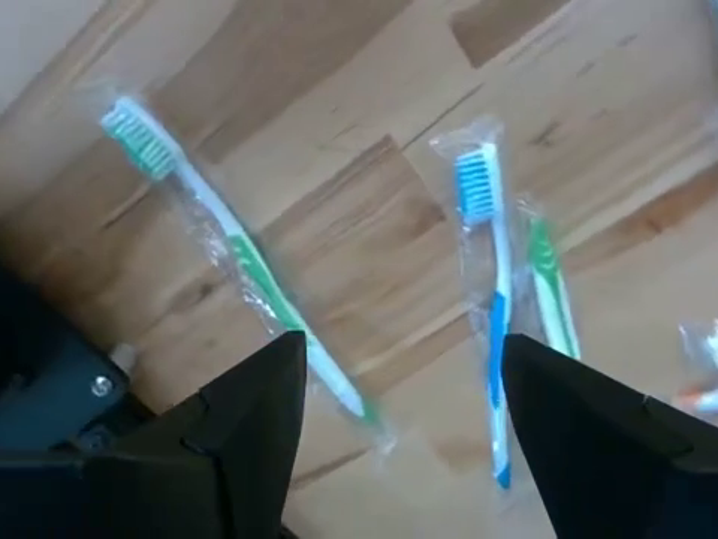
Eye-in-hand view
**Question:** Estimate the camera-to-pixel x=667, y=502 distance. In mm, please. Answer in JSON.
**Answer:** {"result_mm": 55}

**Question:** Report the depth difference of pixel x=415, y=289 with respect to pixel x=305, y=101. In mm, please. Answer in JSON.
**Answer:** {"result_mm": 34}

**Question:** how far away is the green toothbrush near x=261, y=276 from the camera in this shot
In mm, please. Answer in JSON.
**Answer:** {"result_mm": 213}

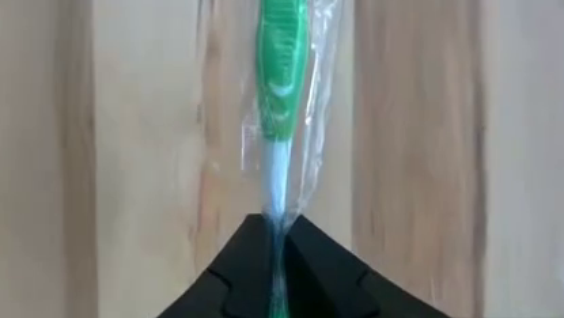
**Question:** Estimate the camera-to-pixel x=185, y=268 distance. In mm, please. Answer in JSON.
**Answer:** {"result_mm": 149}

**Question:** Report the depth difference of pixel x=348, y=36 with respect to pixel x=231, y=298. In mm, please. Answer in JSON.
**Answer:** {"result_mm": 81}

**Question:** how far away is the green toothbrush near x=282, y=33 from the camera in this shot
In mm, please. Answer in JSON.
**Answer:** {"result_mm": 100}

